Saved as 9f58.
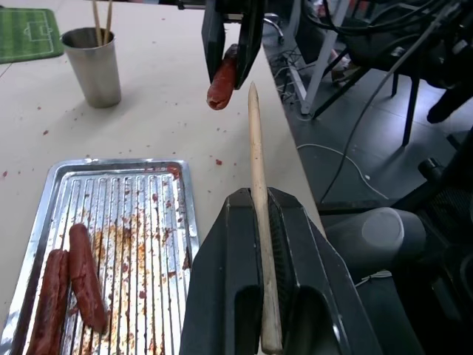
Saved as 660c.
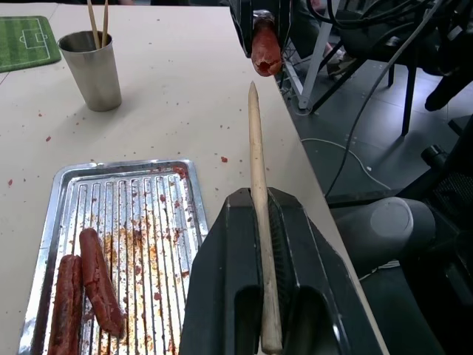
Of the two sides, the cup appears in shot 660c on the left.
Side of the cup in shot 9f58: left.
